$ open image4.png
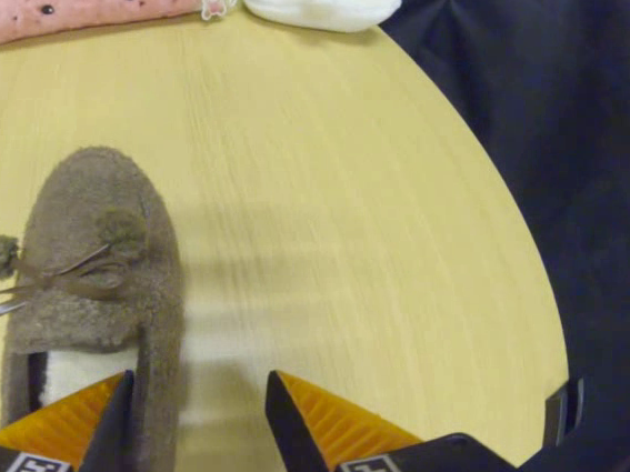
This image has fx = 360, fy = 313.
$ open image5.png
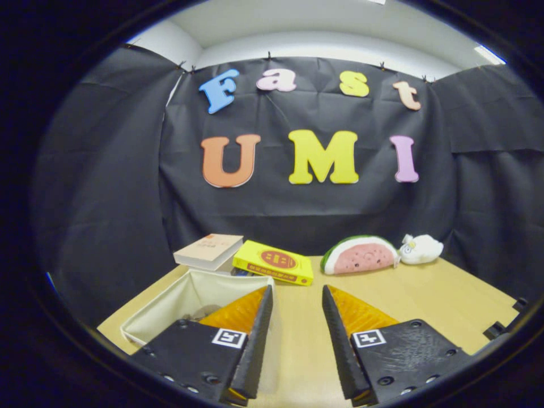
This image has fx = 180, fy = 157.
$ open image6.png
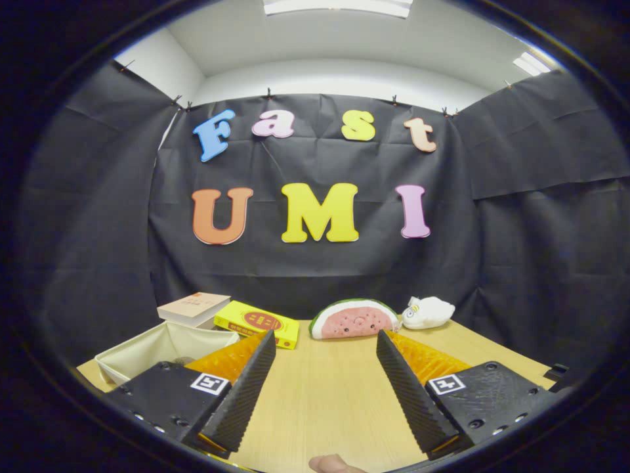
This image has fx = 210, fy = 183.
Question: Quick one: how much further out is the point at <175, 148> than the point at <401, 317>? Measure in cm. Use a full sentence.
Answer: The distance from the camera to the point at <175, 148> minus the distance to the point at <401, 317> comes out to 30 centimeters.

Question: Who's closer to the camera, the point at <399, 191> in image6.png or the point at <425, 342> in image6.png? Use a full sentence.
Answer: Between the point at <399, 191> in image6.png and the point at <425, 342> in image6.png, the lens is nearest to the point at <425, 342> in image6.png.

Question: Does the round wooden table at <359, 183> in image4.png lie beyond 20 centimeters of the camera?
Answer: Yes.

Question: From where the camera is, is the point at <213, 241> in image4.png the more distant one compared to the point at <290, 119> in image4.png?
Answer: No.

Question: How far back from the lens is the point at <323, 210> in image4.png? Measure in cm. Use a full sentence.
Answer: The image puts the point at <323, 210> in image4.png at a depth of 25 centimeters.

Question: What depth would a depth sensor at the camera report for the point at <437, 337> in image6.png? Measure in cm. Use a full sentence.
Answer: The point at <437, 337> in image6.png sits 52 centimeters from the camera.

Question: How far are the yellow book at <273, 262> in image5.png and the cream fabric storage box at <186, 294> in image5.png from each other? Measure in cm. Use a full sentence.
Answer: The cream fabric storage box at <186, 294> in image5.png lies at a distance from the yellow book at <273, 262> in image5.png of about 32 centimeters.

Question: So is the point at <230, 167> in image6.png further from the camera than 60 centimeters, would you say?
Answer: Yes.

